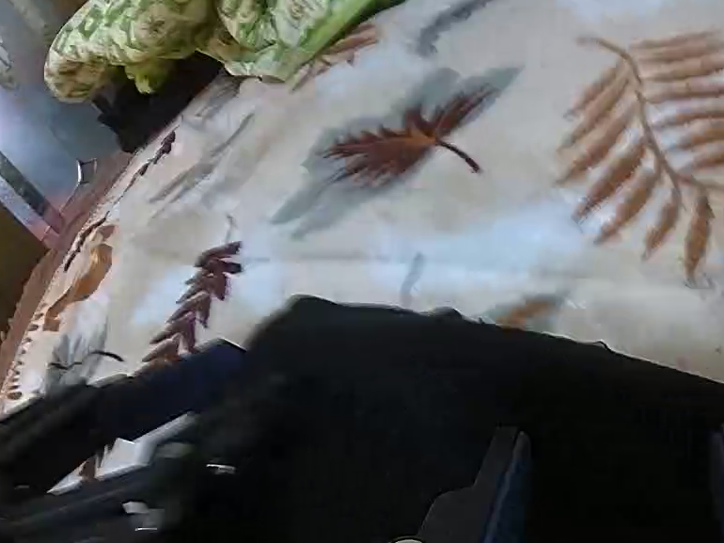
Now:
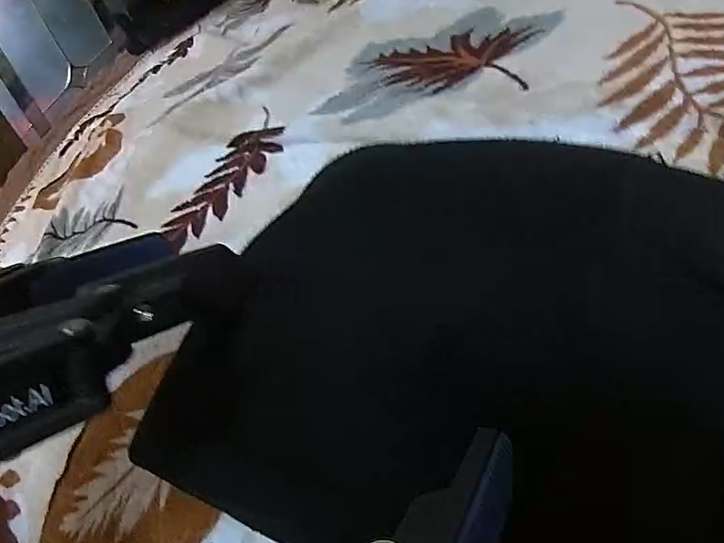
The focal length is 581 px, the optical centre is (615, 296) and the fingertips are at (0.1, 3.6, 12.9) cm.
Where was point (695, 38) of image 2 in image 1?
[667, 74]
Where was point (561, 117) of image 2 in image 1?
[515, 208]
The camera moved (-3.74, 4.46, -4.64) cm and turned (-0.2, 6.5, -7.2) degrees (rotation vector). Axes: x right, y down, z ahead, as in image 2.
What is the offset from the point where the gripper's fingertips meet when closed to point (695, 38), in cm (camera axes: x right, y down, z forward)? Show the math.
Same point in image 1: (667, 74)
Lens distortion: noticeable, but triangulation still works here
Without the rotation = (667, 74) rotated by (0.2, -6.5, 7.2) degrees = (629, 77)
Shift in x = 629 - 695 = -66 px
Pixels from centre = 629 - 615 = 14 px
Depth = (focal length × move right - pixels from centre × move ahead) / shift = (581 × (-3.74) - 14 × (-4.64)) / (-66) = (-2172.94 - (-64.96)) / (-66) = -2107.98 / (-66) = 31.9 cm
Right of the camera ≈ 4.7 cm
Down from the camera ≈ -15.3 cm
From the fingertips = (right, down, depth) - fingertips = (4.7, -15.3, 31.9) - (0.1, 3.6, 12.9) = (4.6, -18.9, 19.0) cm
If I closed now, would that point be between the fingertips? no
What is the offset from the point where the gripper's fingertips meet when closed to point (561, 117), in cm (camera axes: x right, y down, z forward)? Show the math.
Same point in image 1: (515, 208)
Lens distortion: small
Without the rotation = (515, 208) rotated by (0.2, -6.5, 7.2) degrees = (458, 187)
Shift in x = 458 - 561 = -103 px
Pixels from centre = 458 - 615 = -157 px
Depth = (focal length × move right - pixels from centre × move ahead) / shift = (581 × (-3.74) - (-157) × (-4.64)) / (-103) = (-2172.94 - 728.48) / (-103) = -2901.42 / (-103) = 28.2 cm
Right of the camera ≈ -2.7 cm
Down from the camera ≈ -9.0 cm
From the fingertips = (right, down, depth) - fingertips = (-2.7, -9.0, 28.2) - (0.1, 3.6, 12.9) = (-2.8, -12.6, 15.3) cm
If I closed now, would that point be between the fingertips? no
